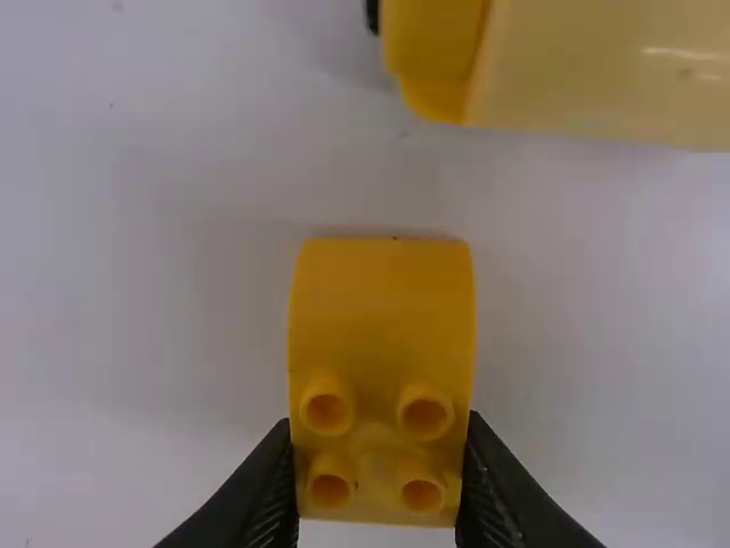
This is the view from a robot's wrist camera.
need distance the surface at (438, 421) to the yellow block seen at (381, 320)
Measured in 3D, the distance from the surface at (438, 421) to the yellow block seen at (381, 320) is 0.020 m.

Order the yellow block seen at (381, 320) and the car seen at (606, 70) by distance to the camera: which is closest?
When the yellow block seen at (381, 320) and the car seen at (606, 70) are compared by distance to the camera, the closer is the car.

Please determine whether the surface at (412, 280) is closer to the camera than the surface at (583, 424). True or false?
True

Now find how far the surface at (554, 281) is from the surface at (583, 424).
The vector from the surface at (583, 424) to the surface at (554, 281) has a length of 0.038 m.

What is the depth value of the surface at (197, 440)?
From where the picture was taken, the surface at (197, 440) is about 0.117 m away.

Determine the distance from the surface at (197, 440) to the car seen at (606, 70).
The distance separating the surface at (197, 440) and the car seen at (606, 70) is roughly 0.120 m.

